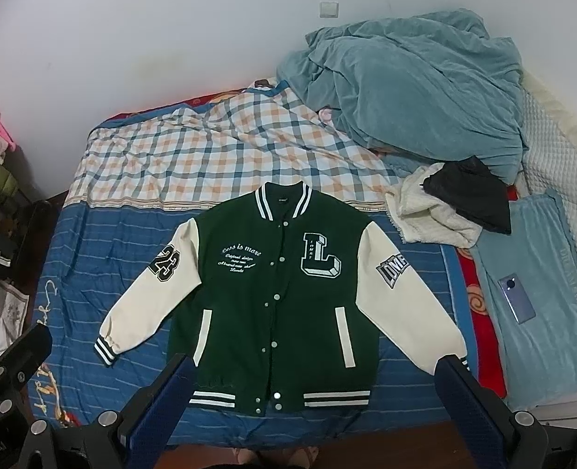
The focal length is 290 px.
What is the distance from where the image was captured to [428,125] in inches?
32.41

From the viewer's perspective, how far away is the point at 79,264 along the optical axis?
849 millimetres

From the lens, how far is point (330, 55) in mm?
972

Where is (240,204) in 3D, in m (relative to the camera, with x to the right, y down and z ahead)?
(-0.157, -0.100, 0.918)

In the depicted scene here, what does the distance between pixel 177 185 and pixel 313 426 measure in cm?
90.9

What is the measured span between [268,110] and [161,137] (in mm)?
504

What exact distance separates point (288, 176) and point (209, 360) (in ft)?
2.089

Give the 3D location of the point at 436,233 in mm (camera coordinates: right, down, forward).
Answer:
(456, -13, 802)

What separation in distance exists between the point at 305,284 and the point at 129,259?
59.4 cm

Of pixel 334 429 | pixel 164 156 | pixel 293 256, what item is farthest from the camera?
pixel 164 156

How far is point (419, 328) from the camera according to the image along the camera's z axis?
0.659 m

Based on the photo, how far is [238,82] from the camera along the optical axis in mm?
1332

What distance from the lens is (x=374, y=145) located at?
3.182 ft

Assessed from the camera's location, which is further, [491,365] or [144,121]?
[144,121]

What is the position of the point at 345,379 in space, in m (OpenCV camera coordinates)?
(0.131, 0.340, 0.604)

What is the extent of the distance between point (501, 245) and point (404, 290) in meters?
0.391

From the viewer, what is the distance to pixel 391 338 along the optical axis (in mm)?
656

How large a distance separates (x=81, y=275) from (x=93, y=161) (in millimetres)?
618

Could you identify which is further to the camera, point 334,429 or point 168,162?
point 168,162

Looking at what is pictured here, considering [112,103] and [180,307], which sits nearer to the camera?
[180,307]

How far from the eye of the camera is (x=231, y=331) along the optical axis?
27.37 inches

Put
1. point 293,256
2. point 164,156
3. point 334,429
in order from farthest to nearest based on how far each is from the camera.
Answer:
point 164,156, point 293,256, point 334,429

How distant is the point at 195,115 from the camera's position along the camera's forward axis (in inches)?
48.22
